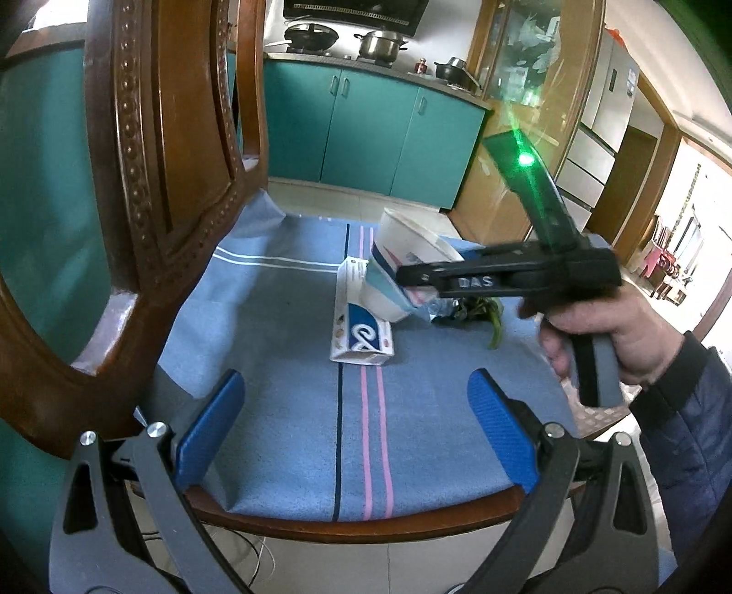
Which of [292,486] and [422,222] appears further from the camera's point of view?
[422,222]

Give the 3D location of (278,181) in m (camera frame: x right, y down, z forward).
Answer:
(-0.453, -0.686, 1.553)

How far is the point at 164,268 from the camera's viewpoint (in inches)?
6.32

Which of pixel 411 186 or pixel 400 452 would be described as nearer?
pixel 400 452

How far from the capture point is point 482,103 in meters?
1.21

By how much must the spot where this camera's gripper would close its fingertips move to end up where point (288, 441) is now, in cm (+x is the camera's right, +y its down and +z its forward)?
(-4.9, 7.5, 5.5)

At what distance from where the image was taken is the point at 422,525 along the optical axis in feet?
0.50

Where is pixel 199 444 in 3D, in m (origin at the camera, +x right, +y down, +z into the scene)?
(-0.048, 0.046, 0.068)

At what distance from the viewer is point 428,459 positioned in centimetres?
18.9

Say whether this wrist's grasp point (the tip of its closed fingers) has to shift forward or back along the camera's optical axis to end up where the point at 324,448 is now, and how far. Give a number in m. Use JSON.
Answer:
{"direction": "forward", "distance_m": 0.057}

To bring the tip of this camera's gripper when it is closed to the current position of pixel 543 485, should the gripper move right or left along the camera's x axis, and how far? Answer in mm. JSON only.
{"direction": "right", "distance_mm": 47}

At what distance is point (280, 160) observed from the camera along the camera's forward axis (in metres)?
1.45

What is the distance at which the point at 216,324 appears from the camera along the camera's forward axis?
0.834 ft

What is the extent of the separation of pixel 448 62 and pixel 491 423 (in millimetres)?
2169

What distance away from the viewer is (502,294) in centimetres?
15.2

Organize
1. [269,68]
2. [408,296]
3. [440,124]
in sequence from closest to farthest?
[408,296], [269,68], [440,124]

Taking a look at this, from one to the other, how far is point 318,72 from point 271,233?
1295 mm

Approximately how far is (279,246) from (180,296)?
198mm

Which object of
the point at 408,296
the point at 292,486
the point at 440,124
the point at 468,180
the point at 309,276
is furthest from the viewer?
the point at 468,180

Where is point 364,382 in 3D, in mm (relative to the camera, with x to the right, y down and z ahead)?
(9, 77, 239)

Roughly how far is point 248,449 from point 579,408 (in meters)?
0.37

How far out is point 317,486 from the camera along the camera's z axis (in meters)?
0.16

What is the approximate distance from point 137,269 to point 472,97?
5.670 ft

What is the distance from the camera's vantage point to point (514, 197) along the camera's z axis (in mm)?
1083

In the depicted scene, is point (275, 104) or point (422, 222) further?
point (422, 222)

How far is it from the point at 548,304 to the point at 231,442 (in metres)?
0.23

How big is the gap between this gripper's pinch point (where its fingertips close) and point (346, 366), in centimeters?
12.3
